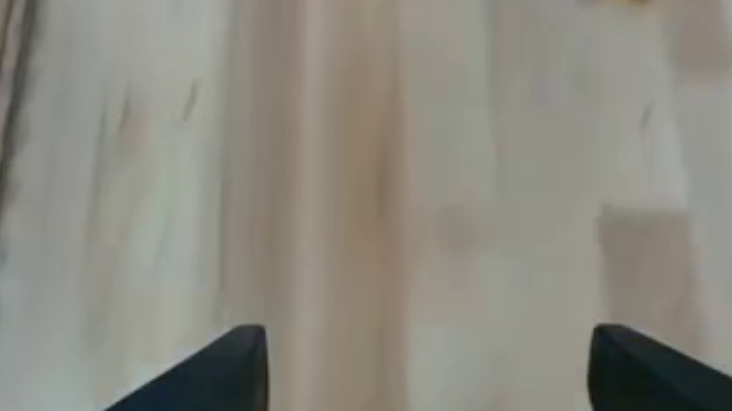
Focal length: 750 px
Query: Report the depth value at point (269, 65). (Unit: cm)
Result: The depth of point (269, 65) is 34.3 centimeters.
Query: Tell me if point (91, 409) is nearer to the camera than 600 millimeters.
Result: Yes.
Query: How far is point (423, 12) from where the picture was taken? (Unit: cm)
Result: Measured from the camera, point (423, 12) is 36.7 centimeters away.
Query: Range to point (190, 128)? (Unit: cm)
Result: Relative to the camera, point (190, 128) sits at a depth of 32.6 centimeters.
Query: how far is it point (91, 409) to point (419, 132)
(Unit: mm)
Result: Between point (91, 409) and point (419, 132), the distance is 180 millimeters.
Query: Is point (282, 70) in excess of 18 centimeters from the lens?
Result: Yes.
